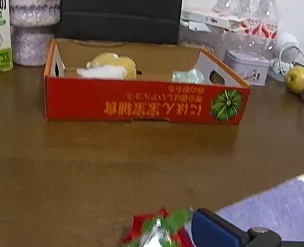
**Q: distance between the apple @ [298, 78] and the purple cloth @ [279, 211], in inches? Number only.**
21.2

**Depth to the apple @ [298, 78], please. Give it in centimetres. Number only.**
72.3

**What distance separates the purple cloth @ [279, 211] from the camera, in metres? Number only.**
0.283

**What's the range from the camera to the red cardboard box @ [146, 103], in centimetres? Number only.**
47.5

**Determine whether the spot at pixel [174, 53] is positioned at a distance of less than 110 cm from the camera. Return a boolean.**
true

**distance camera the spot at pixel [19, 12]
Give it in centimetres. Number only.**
58.5

